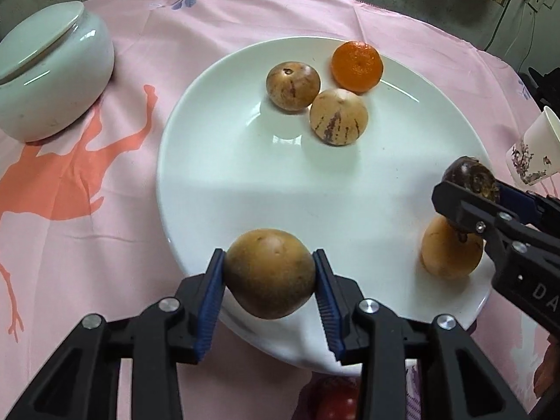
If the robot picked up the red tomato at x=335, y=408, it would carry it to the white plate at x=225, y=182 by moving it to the left in the frame.
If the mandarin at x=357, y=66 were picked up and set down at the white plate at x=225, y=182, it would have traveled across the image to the left.
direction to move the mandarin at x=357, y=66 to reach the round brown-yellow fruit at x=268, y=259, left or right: left
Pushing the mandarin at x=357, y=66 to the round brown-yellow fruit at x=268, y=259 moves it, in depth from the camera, closer
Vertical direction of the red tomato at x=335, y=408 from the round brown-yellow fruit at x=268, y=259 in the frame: down
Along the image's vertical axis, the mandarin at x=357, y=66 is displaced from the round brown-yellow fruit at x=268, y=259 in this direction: up.
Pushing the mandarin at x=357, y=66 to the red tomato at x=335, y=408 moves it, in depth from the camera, closer
